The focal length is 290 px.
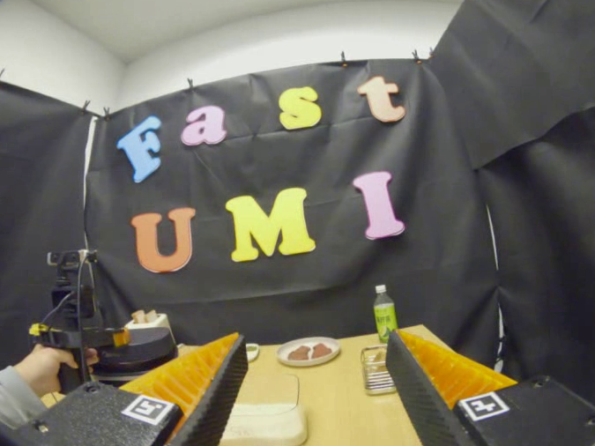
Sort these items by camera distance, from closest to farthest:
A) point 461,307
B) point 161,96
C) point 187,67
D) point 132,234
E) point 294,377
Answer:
point 294,377, point 461,307, point 132,234, point 161,96, point 187,67

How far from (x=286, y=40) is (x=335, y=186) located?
150.2 centimetres

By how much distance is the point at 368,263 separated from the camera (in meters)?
1.116

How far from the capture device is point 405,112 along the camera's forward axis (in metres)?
1.221

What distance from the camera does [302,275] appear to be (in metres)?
1.148

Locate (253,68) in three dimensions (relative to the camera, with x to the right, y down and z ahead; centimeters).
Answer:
(-28.0, -107.4, 148.2)

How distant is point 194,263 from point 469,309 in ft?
3.965

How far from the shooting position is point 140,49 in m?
1.977

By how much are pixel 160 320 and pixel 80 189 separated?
2.607ft

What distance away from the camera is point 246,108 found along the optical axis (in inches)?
51.88

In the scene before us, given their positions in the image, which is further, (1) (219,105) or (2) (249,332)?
(1) (219,105)

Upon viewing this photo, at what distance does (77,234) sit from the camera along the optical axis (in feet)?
3.236

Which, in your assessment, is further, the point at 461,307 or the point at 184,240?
the point at 184,240

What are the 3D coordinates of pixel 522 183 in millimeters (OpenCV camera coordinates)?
(810, -166, 778)

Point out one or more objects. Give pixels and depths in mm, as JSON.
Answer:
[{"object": "flat white rectangular container", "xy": [266, 426], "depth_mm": 331}]

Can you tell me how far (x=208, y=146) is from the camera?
1296 millimetres

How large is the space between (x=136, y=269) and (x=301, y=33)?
2131 millimetres

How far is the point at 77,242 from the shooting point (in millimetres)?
978
